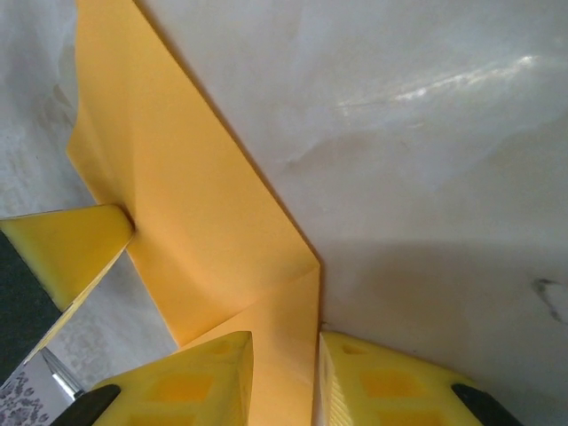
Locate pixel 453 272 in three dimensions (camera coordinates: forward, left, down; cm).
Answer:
(6.2, -3.0, 1.0)

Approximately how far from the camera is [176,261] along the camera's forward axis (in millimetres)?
128

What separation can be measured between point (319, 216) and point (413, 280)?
2.3 centimetres

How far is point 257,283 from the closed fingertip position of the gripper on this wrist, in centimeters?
1.9

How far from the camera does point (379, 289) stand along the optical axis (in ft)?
0.243

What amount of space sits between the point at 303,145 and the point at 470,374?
5.6 centimetres

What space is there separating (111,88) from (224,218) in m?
0.058

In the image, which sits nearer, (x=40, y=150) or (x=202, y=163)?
(x=202, y=163)

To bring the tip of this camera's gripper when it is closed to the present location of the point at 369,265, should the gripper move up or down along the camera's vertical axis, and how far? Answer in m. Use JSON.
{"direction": "up", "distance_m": 0.025}

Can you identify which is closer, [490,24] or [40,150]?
[490,24]

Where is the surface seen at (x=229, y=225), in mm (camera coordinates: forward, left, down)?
(99, 15, 3)

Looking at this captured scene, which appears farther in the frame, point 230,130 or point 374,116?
point 230,130

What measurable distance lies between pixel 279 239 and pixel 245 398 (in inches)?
1.48

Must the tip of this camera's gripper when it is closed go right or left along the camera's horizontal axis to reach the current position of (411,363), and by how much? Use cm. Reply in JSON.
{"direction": "right", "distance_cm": 2.5}

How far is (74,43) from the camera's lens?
4.66 inches

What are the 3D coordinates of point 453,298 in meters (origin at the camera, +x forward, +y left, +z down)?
(0.064, -0.031, 0.015)

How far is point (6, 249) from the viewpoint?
0.352 feet

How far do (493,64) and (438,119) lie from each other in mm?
10

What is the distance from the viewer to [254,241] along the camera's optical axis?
0.095 meters

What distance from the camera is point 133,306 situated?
0.606 ft

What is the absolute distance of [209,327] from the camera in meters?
0.131

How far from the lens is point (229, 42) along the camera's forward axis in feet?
0.245

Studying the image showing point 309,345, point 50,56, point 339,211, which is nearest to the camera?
point 339,211

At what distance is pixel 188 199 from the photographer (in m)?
0.107

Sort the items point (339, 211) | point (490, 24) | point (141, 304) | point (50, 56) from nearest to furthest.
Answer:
point (490, 24), point (339, 211), point (50, 56), point (141, 304)

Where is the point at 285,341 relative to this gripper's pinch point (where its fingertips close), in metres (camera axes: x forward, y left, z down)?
(0.008, 0.000, 0.001)

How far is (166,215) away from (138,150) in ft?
0.076
